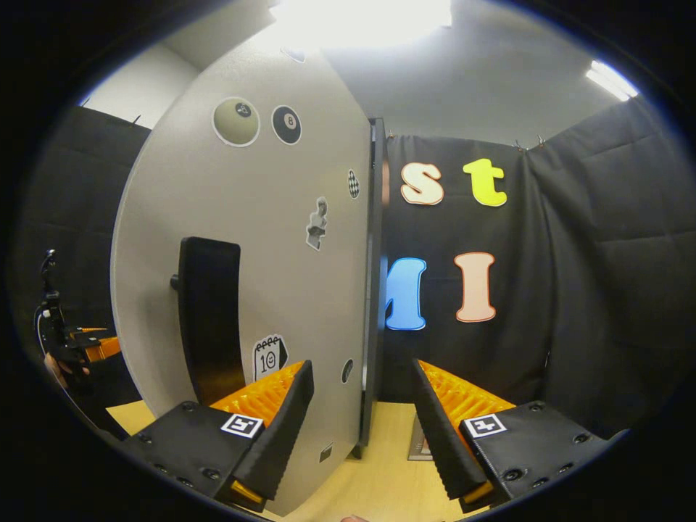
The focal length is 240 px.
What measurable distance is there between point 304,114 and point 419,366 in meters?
0.291

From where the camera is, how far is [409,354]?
742mm

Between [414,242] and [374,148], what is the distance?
0.494 metres

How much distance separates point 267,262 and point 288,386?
107 millimetres

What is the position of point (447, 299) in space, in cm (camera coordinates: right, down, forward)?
(34.6, 15.3, 73.9)

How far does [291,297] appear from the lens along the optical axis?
20.0 centimetres

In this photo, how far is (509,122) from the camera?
74.9 centimetres

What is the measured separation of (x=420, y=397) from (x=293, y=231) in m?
0.179

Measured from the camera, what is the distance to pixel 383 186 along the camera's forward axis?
36.2 centimetres

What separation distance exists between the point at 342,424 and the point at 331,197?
1.214ft

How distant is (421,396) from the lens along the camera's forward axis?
10.4 cm

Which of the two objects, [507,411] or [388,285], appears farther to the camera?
[388,285]

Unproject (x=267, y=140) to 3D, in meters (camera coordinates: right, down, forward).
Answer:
(-0.072, -0.119, 0.167)

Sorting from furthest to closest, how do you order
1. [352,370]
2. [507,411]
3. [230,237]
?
[352,370] > [230,237] > [507,411]

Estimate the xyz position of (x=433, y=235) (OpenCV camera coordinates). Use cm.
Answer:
(31.0, -10.4, 78.9)

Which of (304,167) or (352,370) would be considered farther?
(352,370)

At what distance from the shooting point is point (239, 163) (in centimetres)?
14.5

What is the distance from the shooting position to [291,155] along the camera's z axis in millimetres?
197

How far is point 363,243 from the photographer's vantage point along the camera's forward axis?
0.339 meters

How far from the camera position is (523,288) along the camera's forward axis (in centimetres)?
65.4

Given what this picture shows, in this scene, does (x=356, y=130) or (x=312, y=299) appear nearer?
(x=312, y=299)

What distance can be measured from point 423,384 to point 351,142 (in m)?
0.348

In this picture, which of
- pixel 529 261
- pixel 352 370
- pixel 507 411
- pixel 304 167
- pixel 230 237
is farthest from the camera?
pixel 529 261
